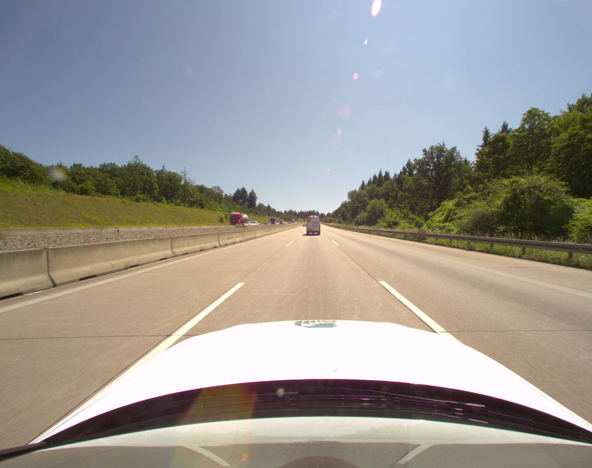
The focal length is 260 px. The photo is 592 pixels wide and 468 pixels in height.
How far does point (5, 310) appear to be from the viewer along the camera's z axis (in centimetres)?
534

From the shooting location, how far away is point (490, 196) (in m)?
18.2

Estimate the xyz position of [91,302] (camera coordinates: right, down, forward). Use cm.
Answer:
(-416, 136, 567)

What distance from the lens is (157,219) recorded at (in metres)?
56.5

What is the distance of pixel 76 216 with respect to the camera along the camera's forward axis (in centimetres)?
3822

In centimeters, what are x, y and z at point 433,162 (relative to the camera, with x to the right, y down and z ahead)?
(3129, -1585, 5596)

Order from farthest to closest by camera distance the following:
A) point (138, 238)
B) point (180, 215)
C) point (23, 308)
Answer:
point (180, 215) → point (138, 238) → point (23, 308)

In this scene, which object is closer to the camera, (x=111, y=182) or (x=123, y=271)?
(x=123, y=271)

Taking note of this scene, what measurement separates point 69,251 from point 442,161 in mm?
59974

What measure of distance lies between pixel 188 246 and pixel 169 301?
1002 centimetres

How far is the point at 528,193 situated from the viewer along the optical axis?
45.8 ft

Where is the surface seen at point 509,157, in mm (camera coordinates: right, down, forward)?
(29749, -10413, 33633)

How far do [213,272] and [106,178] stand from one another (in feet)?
303

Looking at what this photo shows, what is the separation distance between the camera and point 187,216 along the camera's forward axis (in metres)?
71.9

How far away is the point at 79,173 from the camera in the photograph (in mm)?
83656

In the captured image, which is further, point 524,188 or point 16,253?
point 524,188

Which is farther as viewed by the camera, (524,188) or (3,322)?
(524,188)

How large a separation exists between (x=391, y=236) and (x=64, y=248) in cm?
2650

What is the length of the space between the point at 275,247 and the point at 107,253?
30.8ft

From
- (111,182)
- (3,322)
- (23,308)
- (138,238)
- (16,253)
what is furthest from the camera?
(111,182)

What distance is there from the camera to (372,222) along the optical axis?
201ft

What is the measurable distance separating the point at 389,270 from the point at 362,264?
4.75 feet

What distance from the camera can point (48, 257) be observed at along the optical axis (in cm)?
724
